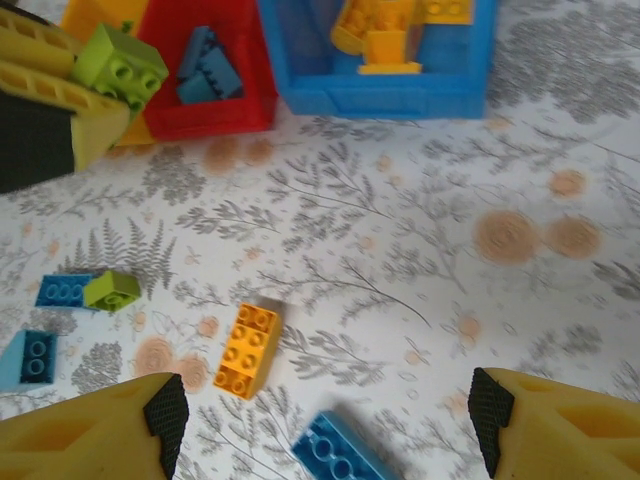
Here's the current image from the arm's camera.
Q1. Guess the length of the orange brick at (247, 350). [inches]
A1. Around 2.5 in, longest side.

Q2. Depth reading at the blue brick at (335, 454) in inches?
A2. Looks like 9.2 in.

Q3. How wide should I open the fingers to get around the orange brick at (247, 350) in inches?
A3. Something like 1.4 in.

